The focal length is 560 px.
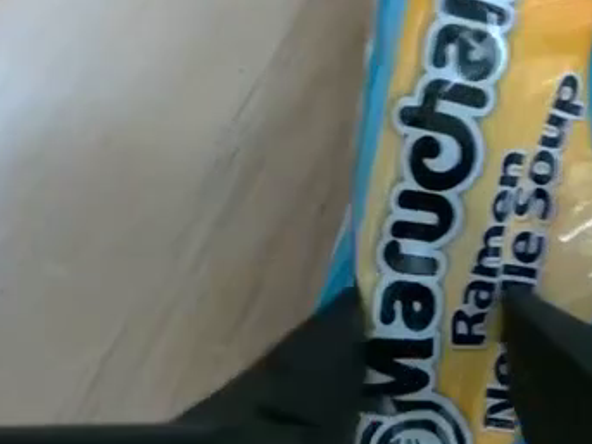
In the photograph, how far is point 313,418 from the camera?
6.2 centimetres

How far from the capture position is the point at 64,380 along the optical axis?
100 millimetres

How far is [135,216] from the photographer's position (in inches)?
3.92

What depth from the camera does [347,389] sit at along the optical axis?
0.080 metres

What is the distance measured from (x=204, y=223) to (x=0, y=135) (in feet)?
0.110

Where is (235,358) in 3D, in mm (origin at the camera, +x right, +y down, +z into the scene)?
(-11, 26, 108)

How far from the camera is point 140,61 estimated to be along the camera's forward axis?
96 millimetres

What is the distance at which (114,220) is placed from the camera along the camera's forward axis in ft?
0.324

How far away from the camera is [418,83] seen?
0.089 metres

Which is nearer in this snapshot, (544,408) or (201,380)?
(544,408)

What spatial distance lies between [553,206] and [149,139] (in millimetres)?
70

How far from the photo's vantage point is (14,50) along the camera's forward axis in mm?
91

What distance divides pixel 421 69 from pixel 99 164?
55 mm

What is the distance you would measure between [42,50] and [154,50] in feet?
0.053

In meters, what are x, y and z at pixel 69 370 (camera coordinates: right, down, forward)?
(-0.037, 0.025, 0.100)

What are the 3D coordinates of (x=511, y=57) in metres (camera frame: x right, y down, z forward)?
(0.036, -0.028, 0.090)

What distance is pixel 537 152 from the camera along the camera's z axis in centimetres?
9.1

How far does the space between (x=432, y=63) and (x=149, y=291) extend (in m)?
0.062

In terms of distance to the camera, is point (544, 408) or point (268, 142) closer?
point (544, 408)
